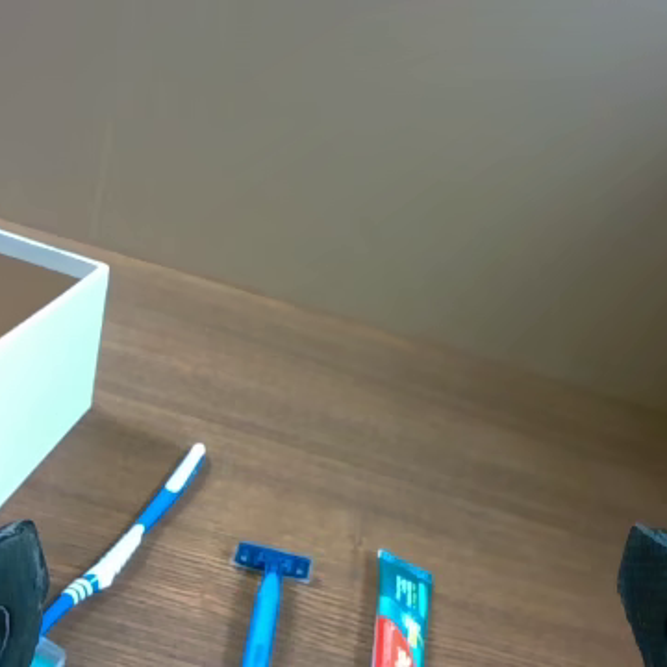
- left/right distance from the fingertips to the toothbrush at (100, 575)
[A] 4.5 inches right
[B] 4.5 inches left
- B
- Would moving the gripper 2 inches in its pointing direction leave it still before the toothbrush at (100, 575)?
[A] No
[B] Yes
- B
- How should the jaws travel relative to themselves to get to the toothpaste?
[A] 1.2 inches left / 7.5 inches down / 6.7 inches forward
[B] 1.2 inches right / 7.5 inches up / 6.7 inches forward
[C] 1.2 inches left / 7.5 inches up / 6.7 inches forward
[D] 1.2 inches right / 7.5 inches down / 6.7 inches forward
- D
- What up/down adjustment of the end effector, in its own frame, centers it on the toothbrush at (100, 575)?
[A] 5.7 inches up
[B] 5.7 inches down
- B
